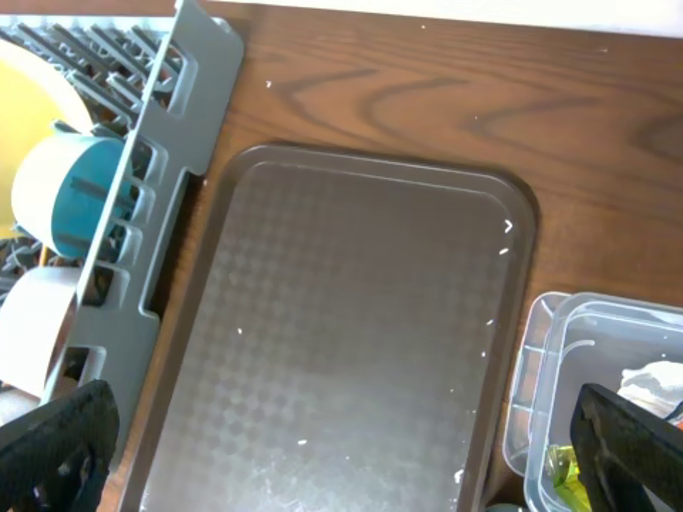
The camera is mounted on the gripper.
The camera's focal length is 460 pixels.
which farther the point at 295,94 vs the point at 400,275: point at 295,94
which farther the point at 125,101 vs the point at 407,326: point at 125,101
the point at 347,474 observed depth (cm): 38
